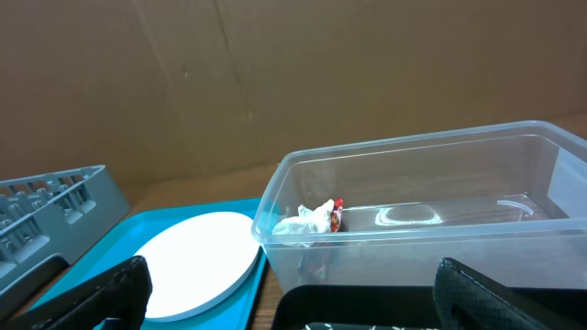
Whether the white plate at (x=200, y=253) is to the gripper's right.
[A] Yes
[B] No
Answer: B
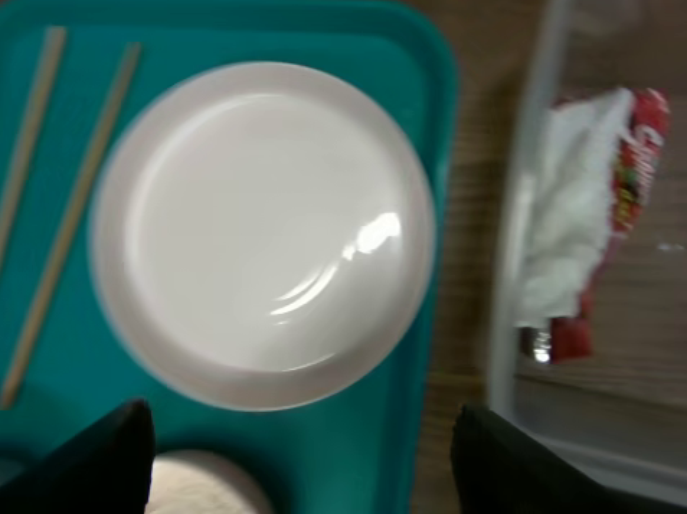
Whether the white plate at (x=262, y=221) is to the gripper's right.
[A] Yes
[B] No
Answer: B
